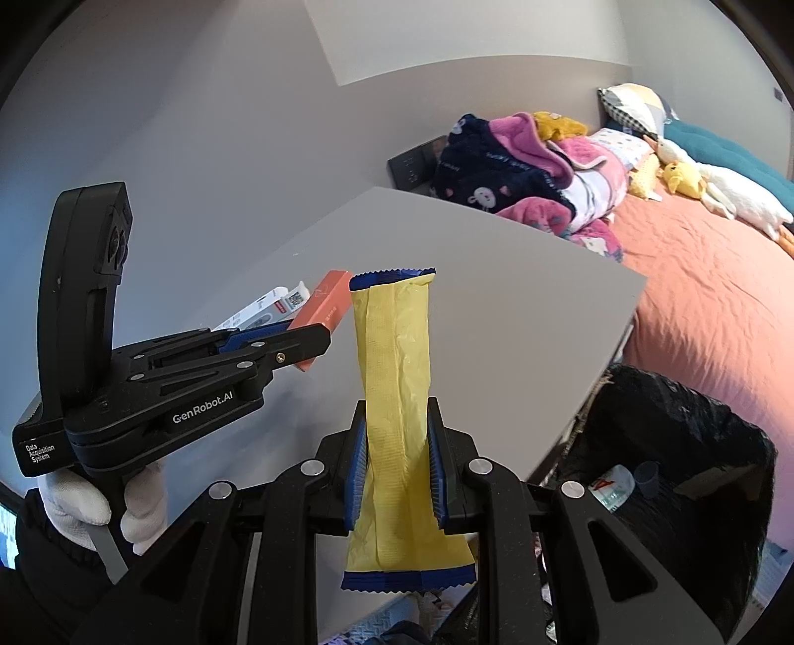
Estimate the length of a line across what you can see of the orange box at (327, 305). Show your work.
True size ≈ 2.5 cm
Edges: (311, 294), (343, 317)
Size in pixels = √((343 - 311)² + (317 - 294)²) = 39 px
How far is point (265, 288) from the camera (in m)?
0.42
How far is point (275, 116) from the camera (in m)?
0.36
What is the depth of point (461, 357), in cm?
25.6
